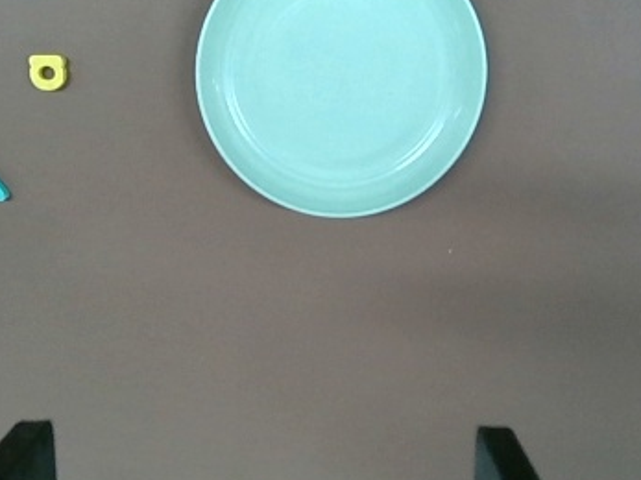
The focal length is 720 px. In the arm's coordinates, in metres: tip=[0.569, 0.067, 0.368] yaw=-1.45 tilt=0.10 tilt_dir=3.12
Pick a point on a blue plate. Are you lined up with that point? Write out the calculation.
Blue plate: pixel (340, 63)
Going straight down, the gripper lands at: (305, 157)
Error right in the picture ≈ 0.025 m
Error up in the picture ≈ 0.067 m
Picture right, in the arm's axes = (cos(yaw), sin(yaw)) = (cos(-1.45), sin(-1.45)) = (0.121, -0.993)
Picture up, in the arm's axes = (-sin(yaw), cos(yaw)) = (0.993, 0.121)
Move = error right × picture right + error up × picture up = 0.025 × (0.121, -0.993) + 0.067 × (0.993, 0.121) = (0.070, -0.017) m
Target = tip + move = (0.569, 0.067) + (0.070, -0.017) = (0.639, 0.050) m
Length of the move = √(0.070² + (-0.017)²) = 0.072 m
Lined up (within 0.02 m)? 0.072 ≥ 0.02, so no
